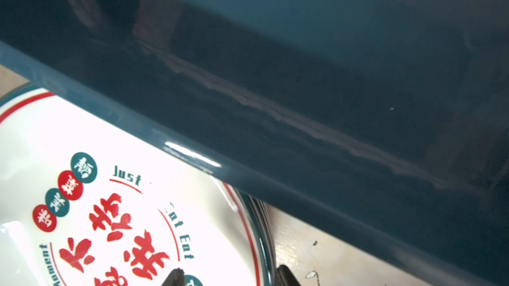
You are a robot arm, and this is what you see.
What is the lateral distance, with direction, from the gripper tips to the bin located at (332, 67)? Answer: right: 5.8 centimeters
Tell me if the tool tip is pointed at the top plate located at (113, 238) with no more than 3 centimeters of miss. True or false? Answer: false
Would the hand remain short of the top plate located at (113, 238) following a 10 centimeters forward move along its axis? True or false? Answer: false
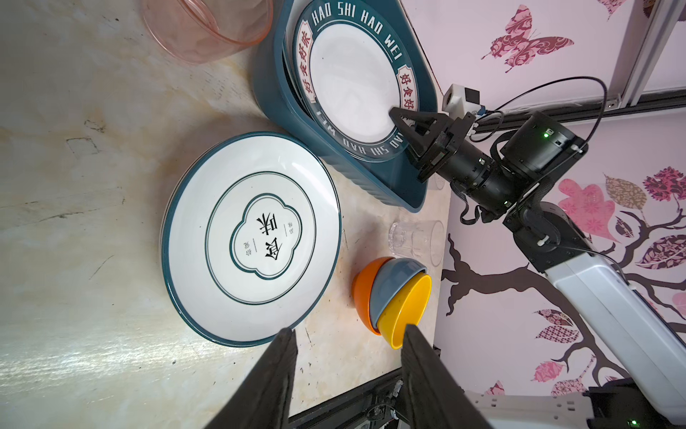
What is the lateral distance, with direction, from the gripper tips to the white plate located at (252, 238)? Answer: left: 9.6 centimeters
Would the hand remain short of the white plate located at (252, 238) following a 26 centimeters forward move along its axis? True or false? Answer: false
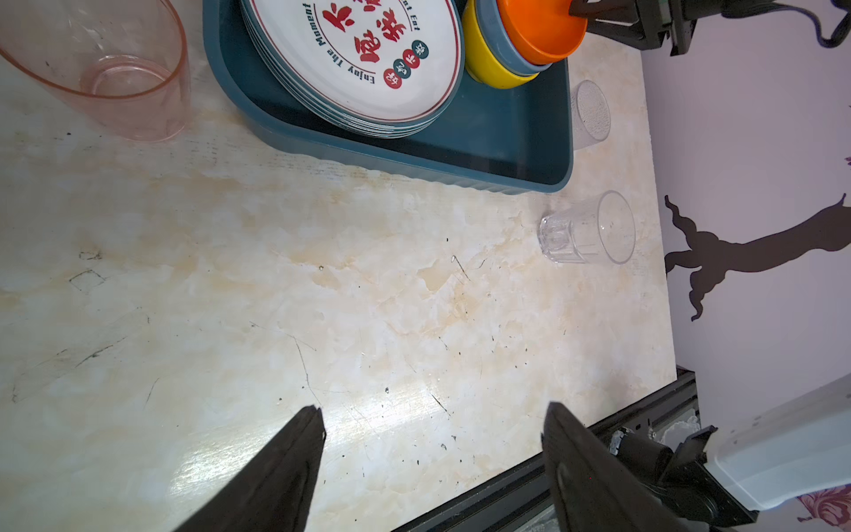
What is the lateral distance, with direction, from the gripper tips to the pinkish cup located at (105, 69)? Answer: left: 22.0 centimeters
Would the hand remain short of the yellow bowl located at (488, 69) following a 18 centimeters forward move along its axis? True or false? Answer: true
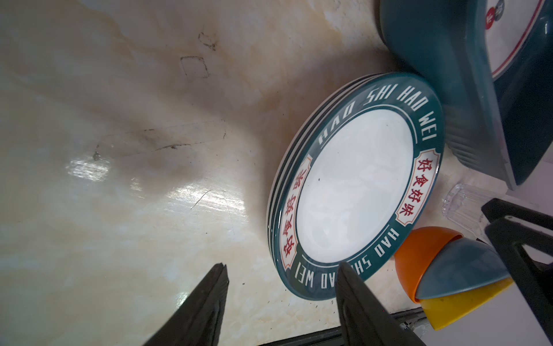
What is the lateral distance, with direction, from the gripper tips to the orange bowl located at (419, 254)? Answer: right: 19.0 centimeters
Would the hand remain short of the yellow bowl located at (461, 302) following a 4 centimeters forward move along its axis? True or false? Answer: true
